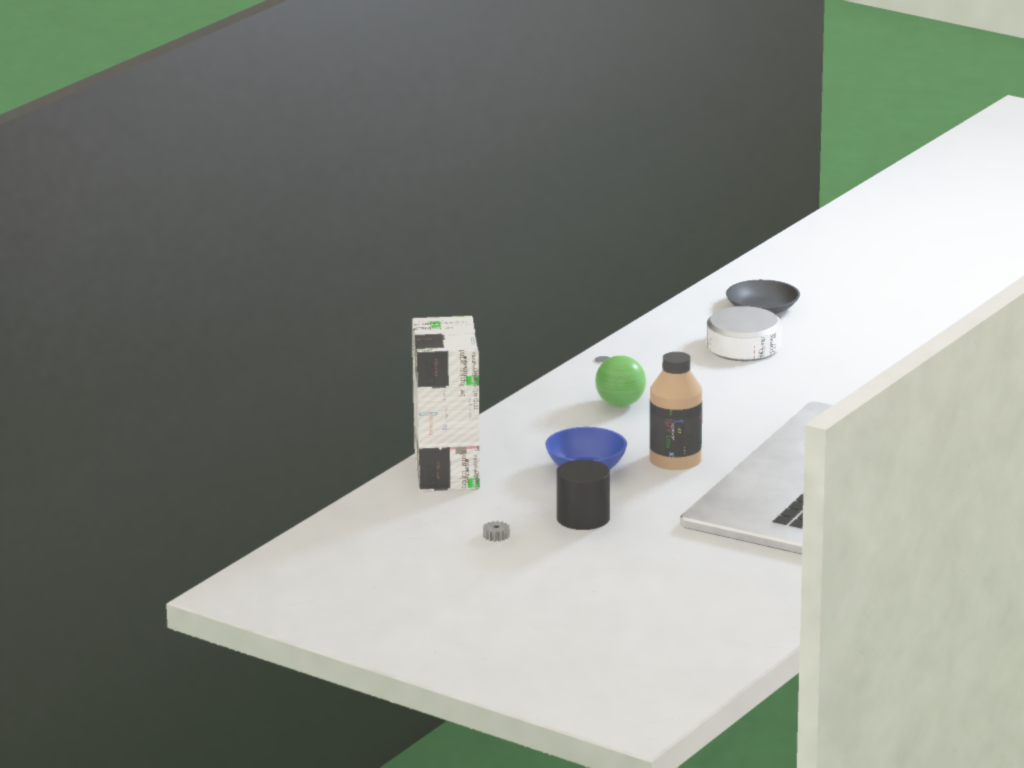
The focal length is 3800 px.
(1) Compute the depth of the box at pixel (446,403) in camera coordinates.
a: 4.0 m
b: 2.5 m
c: 1.6 m
d: 1.0 m
Solution: a
(2) Compute the depth of the bottle at pixel (676,415) in camera coordinates.
a: 7.2 m
b: 13.0 m
c: 4.0 m
d: 23.4 m
Solution: c
(3) Compute the depth of the gear at pixel (496,531) in camera coordinates.
a: 10.7 m
b: 3.9 m
c: 6.4 m
d: 17.7 m
Solution: b
(4) Compute the depth of the spot at (623,359) in camera coordinates.
a: 4.2 m
b: 2.6 m
Solution: a
(5) Compute the depth of the spot at (798,429) in camera coordinates.
a: 12.5 m
b: 7.1 m
c: 2.3 m
d: 4.1 m
Solution: d
